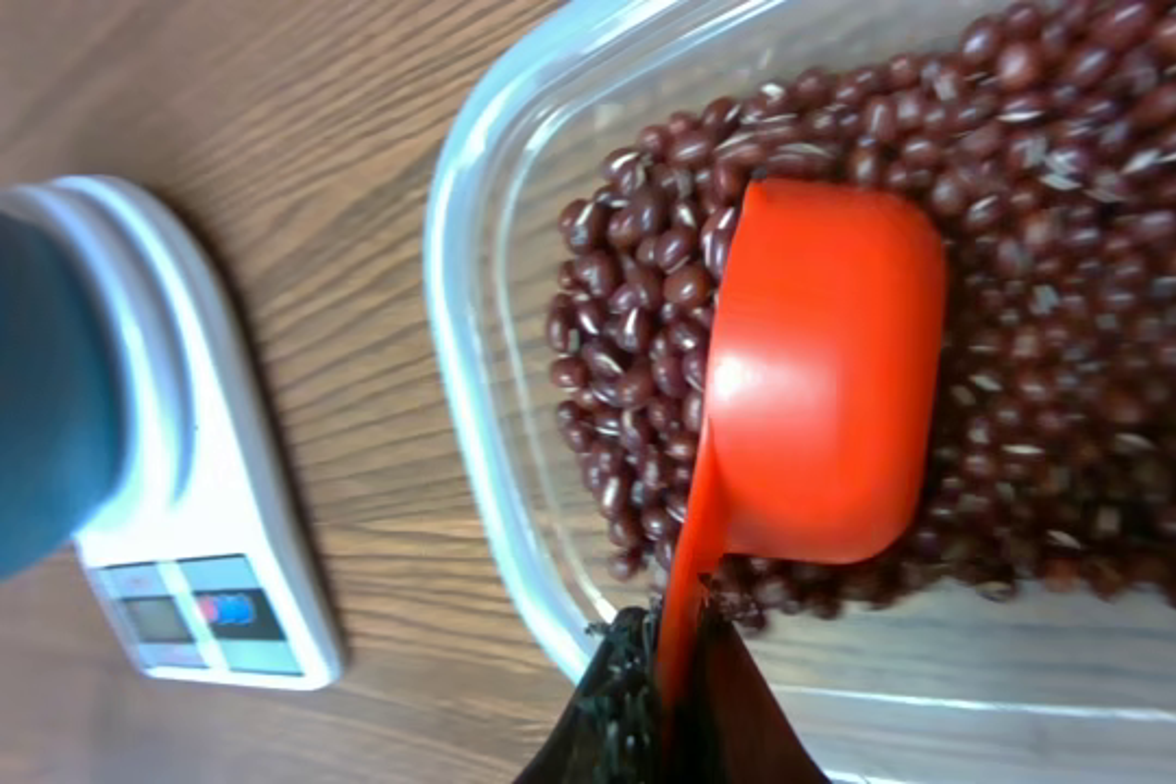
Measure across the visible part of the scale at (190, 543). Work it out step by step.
Actual size: about 21.6 cm
Edge pixels: (74, 176), (235, 683)
Size in pixels = sqrt((235 - 74)^2 + (683 - 176)^2) = 532 px
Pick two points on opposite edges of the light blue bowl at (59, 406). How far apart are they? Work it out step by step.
Actual size: about 10.7 cm
Edge pixels: (60, 251), (60, 545)
Size in pixels = 545 - 251 = 294 px
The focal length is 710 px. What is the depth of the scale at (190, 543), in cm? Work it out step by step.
Depth = focal length * actual size / size in pixels = 710 * 21.6 / 532 = 28.8 cm
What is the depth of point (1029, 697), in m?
0.16
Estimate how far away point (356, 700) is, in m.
0.29
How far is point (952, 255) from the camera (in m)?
0.11
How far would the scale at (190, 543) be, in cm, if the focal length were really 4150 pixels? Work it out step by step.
Depth = focal length * actual size / size in pixels = 4150 * 21.6 / 532 = 168.5 cm
